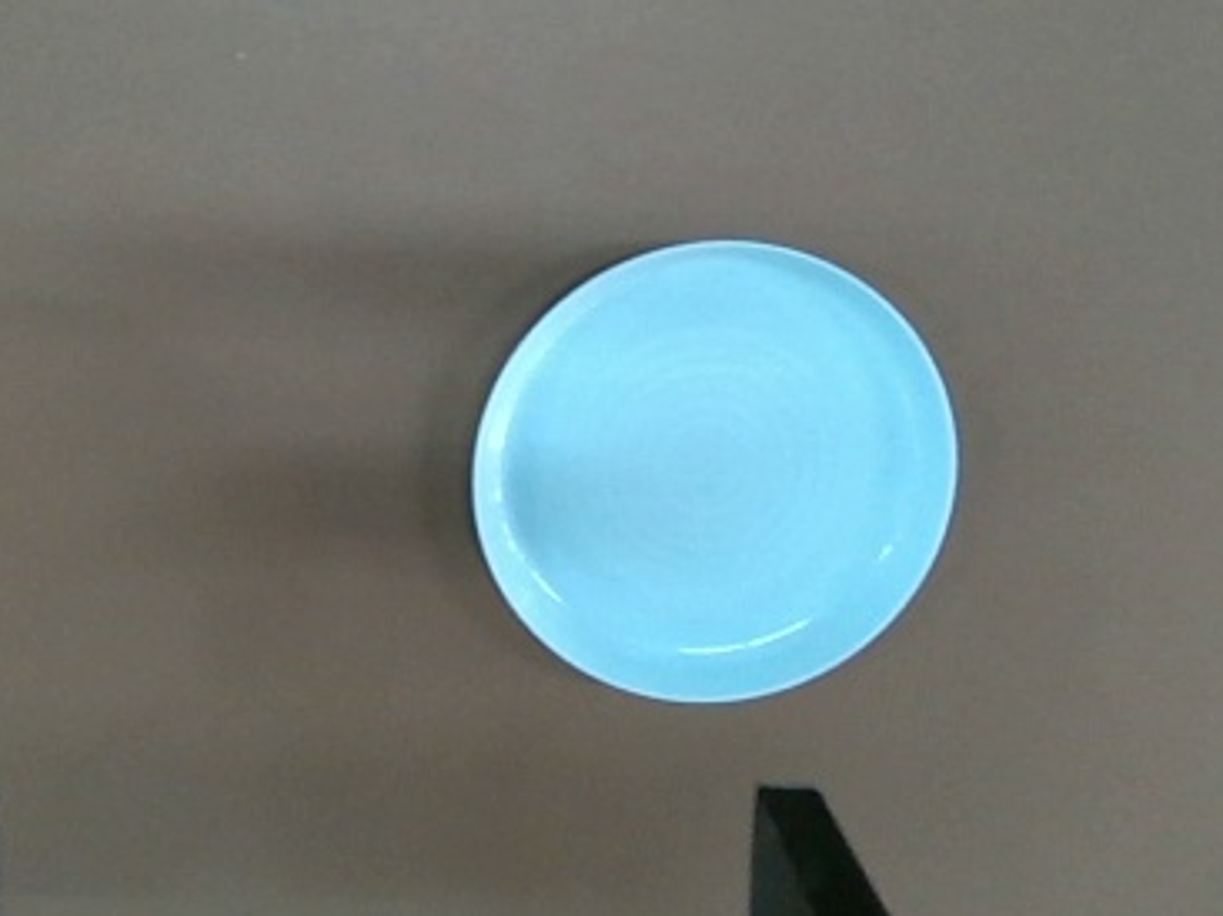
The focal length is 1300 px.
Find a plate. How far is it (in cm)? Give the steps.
Pixel: (713, 459)
Edge pixels: (476, 471), (954, 471)
Apparent size = 954 - 476 = 478 px
Physical size ≈ 18.5 cm
Depth = focal length × physical size / apparent size = 1300 × 18.5 / 478 = 50.3 cm
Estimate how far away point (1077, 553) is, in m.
0.522
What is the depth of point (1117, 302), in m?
0.500
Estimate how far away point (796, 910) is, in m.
0.129
